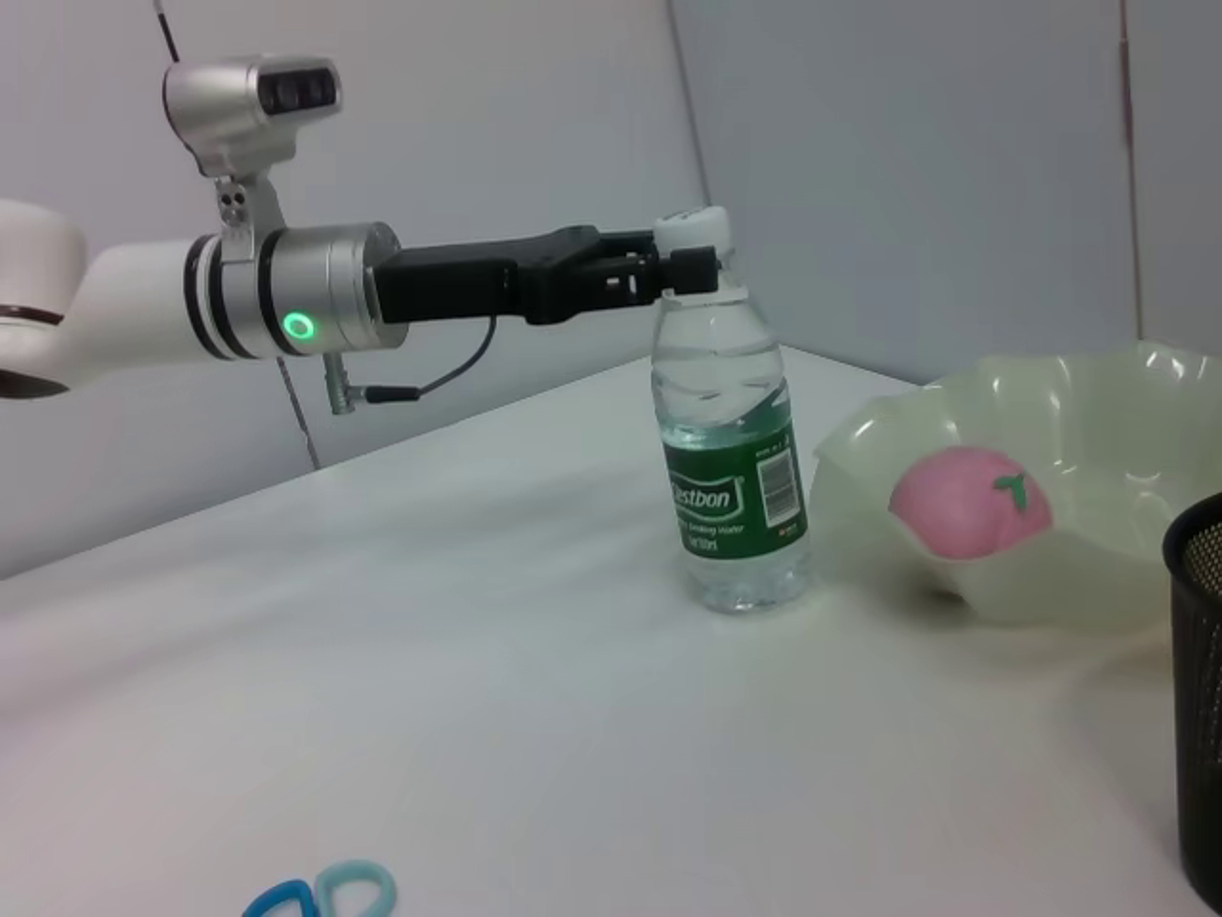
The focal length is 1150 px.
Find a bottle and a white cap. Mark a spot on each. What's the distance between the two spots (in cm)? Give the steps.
Bottle: at (718, 371), depth ~ 49.2 cm
White cap: at (701, 228), depth ~ 47.8 cm
Difference across the image ~ 5.9 cm
Depth difference = 49.2 - 47.8 = 1.4 cm
Total distance = sqrt(difference across the image**2 + depth difference**2) = sqrt(5.9**2 + 1.4**2) = 6.1 cm
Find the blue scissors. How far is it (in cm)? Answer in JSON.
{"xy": [291, 889], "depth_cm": 42.3}
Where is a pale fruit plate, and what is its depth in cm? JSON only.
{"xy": [1114, 430], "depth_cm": 57.4}
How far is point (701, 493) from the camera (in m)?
0.517
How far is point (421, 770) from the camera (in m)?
0.480
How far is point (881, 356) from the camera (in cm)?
80.2
